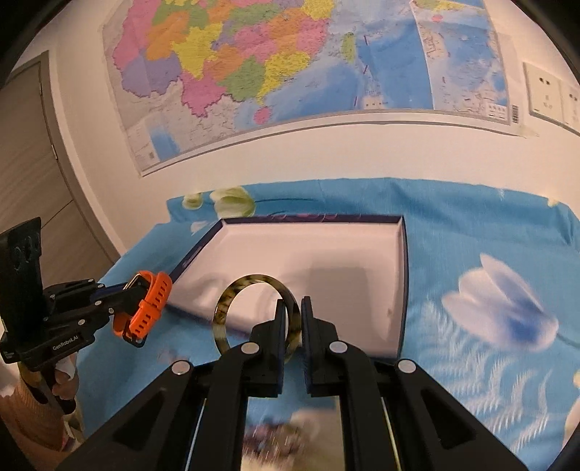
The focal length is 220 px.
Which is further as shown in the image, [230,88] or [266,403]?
[230,88]

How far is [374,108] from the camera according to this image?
259 millimetres

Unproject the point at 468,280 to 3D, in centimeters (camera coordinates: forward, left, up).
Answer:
(18.6, -19.5, -3.3)

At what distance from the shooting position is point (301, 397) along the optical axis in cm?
15.6

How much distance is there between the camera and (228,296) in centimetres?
14.4

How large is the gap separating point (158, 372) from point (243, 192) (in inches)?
14.24

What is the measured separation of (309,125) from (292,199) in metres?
0.136

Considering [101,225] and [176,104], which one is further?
[101,225]

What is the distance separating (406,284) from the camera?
0.594ft

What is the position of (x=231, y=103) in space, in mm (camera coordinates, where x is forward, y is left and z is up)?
(333, 109, 270)

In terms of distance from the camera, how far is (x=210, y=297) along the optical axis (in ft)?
0.901

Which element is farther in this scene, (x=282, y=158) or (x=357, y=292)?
(x=282, y=158)

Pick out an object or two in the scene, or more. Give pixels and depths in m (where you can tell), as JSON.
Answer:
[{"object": "mottled tortoiseshell bangle", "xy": [227, 300]}, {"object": "large map", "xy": [290, 65], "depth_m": 0.254}, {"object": "box", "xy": [326, 261], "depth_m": 0.274}, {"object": "blue floral cloth", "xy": [489, 253]}]

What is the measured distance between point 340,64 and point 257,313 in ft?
1.160

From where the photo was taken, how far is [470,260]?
0.204m

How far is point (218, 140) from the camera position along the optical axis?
399 millimetres

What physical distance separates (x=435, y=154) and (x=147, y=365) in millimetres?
491

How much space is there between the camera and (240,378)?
62mm
